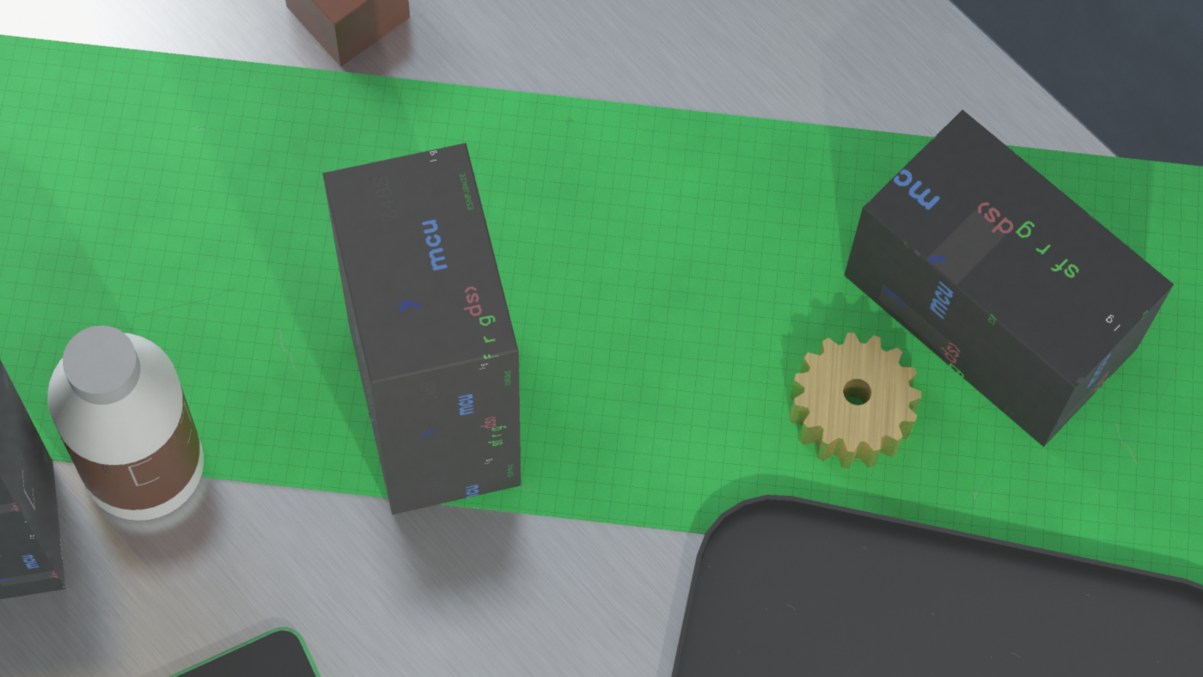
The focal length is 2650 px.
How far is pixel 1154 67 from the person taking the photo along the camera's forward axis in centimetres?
164.7

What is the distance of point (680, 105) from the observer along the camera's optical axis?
1278 millimetres

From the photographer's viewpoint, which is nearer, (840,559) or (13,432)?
(13,432)

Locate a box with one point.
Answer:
(428, 326)

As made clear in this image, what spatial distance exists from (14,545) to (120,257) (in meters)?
0.179

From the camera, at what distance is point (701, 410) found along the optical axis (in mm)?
1219

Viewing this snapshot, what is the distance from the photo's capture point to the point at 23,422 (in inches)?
44.32

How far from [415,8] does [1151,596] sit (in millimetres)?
450

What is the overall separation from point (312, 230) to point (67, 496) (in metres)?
0.169

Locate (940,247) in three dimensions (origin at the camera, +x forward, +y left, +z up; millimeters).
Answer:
(1167, -149, 40)

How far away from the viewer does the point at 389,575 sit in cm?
118.7

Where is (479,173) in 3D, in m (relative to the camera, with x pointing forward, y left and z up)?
(1.261, 0.058, 0.079)

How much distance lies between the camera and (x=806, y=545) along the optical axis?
1.192 metres

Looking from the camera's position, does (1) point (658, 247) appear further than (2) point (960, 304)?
Yes

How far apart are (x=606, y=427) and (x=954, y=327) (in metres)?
0.165

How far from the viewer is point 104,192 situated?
4.111ft

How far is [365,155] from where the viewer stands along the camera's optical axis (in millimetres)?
1263

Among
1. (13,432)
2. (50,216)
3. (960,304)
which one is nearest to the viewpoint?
(13,432)
